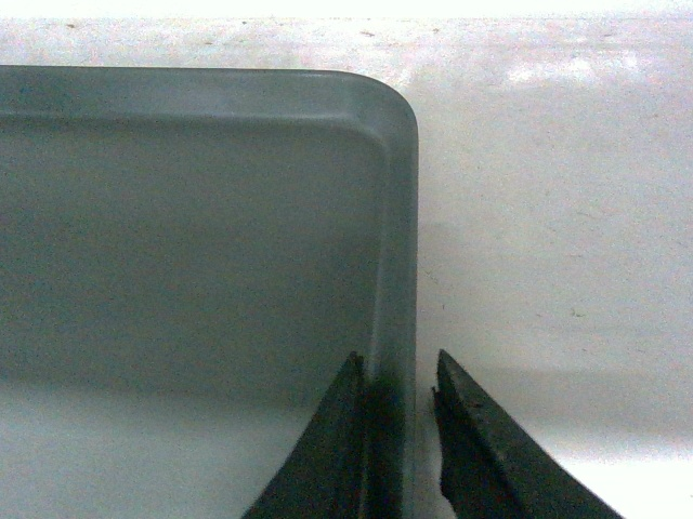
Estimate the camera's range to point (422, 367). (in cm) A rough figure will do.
It's 11 centimeters away.
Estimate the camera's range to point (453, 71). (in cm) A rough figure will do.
It's 20 centimeters away.
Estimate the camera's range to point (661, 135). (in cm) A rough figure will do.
It's 16 centimeters away.
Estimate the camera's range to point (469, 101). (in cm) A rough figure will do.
It's 18 centimeters away.
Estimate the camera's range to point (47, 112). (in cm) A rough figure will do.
It's 18 centimeters away.
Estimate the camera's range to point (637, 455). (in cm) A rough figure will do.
It's 10 centimeters away.
